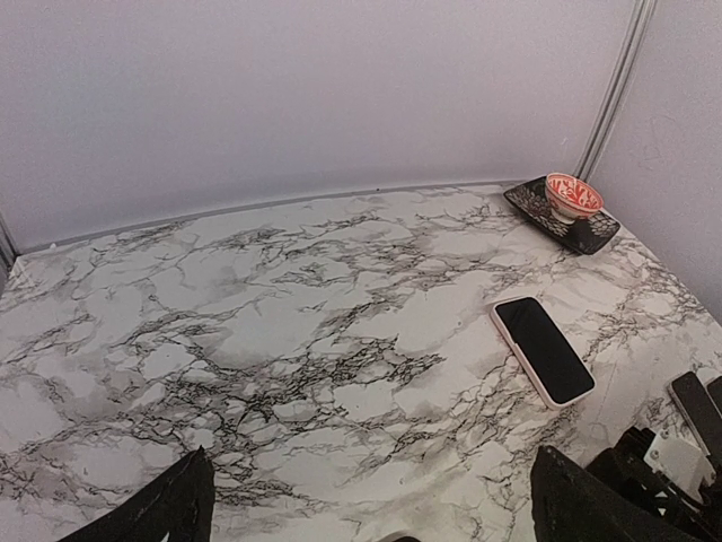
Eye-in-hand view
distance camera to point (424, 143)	0.622 m
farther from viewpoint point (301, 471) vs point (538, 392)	Point (538, 392)
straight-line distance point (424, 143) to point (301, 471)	0.537 m
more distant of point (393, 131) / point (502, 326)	Point (393, 131)
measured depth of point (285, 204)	0.565 m
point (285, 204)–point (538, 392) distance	0.434 m
